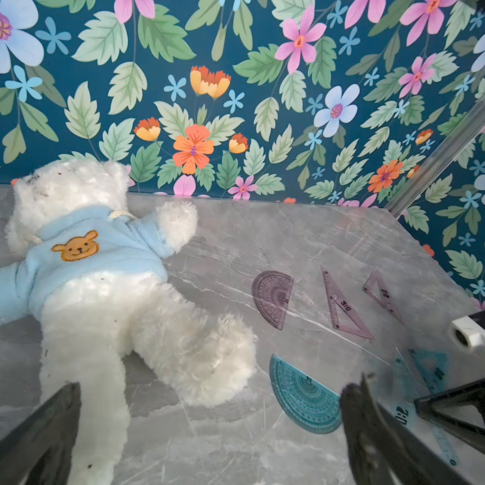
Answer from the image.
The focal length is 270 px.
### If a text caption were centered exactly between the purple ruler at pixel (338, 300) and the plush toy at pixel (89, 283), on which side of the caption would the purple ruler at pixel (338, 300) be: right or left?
right

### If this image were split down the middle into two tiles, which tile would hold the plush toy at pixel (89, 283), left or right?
left

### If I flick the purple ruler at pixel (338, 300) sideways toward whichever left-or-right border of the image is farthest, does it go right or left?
left

